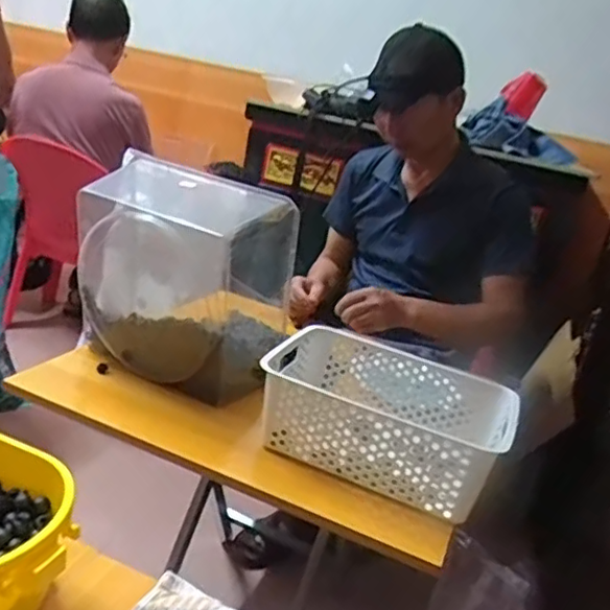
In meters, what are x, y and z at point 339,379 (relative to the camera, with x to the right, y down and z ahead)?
(0.053, 0.114, 0.972)

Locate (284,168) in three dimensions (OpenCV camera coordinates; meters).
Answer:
(-0.058, -0.391, 1.823)

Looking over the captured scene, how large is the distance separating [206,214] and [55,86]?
23.70 inches

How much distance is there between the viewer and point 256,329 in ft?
3.746

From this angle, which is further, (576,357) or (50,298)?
(50,298)

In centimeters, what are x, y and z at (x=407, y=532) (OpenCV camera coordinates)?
(12.2, 27.0, 75.7)

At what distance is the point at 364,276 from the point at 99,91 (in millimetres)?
962

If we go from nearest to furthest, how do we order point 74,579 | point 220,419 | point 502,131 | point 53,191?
point 74,579 → point 220,419 → point 502,131 → point 53,191

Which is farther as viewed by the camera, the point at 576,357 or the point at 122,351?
the point at 576,357

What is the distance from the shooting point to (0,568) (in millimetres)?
418

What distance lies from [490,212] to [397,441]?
2.639 feet

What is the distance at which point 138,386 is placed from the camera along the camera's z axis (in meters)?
0.909

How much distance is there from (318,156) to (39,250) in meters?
1.048

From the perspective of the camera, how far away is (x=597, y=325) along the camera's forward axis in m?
1.451

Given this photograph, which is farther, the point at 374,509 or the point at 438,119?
the point at 438,119

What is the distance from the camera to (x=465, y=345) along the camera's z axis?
4.613ft

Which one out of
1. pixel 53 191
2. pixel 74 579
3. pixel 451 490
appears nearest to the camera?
pixel 74 579

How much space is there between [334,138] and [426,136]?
431 mm

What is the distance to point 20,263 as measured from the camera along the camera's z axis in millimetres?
2204

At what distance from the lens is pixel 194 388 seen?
2.940 ft

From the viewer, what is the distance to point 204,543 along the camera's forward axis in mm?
1345

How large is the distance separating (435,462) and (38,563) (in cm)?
44.5

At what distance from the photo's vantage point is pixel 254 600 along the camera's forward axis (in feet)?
4.389
